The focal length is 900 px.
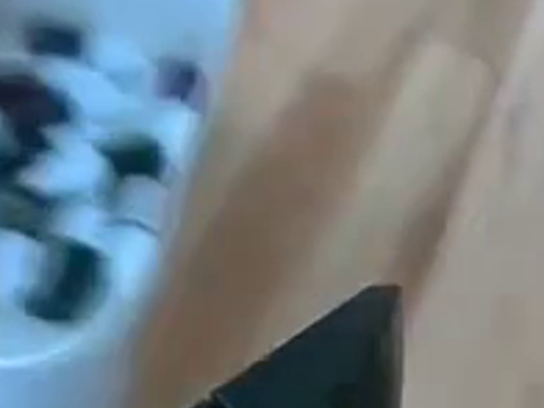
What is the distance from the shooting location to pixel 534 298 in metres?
0.359

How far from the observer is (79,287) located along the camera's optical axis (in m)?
0.334

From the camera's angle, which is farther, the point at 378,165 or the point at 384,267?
the point at 378,165

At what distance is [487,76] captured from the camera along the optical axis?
1.454 feet

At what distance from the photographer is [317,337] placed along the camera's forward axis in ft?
0.298

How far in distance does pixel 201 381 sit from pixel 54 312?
0.054 m

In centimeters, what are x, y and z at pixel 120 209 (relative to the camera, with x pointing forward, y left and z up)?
(34.7, 5.2, -0.2)

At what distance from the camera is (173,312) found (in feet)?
1.124

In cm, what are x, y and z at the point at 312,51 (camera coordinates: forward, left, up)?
(43.9, -2.1, 7.3)

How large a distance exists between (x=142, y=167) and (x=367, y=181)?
94 millimetres

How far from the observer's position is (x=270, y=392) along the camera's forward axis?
7.8 centimetres

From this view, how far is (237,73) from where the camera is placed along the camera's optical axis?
42.5 centimetres

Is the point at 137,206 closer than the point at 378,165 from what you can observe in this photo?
Yes

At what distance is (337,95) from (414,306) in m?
0.118

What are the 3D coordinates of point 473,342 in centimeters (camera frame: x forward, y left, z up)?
(34.3, -7.8, -5.4)

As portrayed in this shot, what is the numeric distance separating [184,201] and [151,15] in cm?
7.5

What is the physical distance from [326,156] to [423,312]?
86mm

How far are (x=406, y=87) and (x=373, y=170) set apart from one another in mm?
58

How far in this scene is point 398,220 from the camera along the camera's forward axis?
37.8 centimetres

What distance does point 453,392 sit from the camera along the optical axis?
0.330 m
